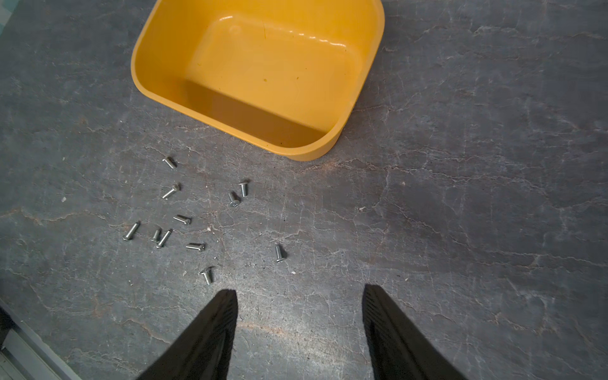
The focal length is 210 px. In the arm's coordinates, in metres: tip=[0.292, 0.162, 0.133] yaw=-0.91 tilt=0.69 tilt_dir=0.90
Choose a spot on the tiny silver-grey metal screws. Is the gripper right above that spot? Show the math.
Tiny silver-grey metal screws: at (182, 219)
Going straight down, the gripper lands at: (323, 263)
Offset right in the image ≈ -0.168 m
Offset up in the image ≈ 0.041 m
Image right, in the arm's axes = (cos(yaw), sin(yaw)) = (cos(-0.91), sin(-0.91)) = (0.614, -0.790)
Image up, in the arm's axes = (-sin(yaw), cos(yaw)) = (0.790, 0.614)
Move = offset right × image right + offset up × image up = -0.168 × (0.614, -0.790) + 0.041 × (0.790, 0.614) = (-0.071, 0.158) m
Target = tip + move = (0.292, 0.162) + (-0.071, 0.158) = (0.221, 0.320) m
Distance to move = √((-0.071)² + 0.158²) = 0.173 m
Lined up (within 0.02 m)? 0.173 ≥ 0.02, so no
